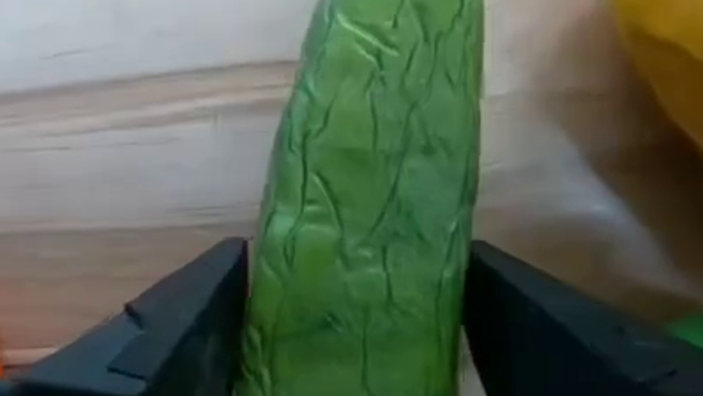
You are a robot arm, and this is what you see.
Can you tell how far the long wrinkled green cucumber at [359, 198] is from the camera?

Somewhere near 8.7 cm.

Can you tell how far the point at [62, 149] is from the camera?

Somewhere near 11.4 cm.

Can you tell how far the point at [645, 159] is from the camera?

Somewhere near 11.9 cm.

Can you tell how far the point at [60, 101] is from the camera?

Somewhere near 11.4 cm.

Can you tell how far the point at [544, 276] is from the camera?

Somewhere near 9.0 cm.

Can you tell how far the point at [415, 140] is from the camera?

Somewhere near 8.7 cm.

